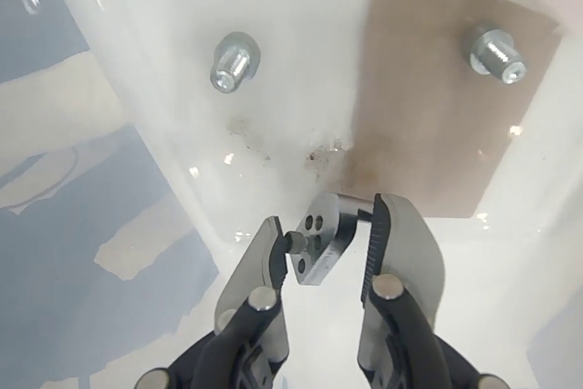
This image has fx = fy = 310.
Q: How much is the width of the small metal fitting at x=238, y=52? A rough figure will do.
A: Around 2 centimetres
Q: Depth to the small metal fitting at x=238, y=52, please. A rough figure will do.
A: Around 9 centimetres
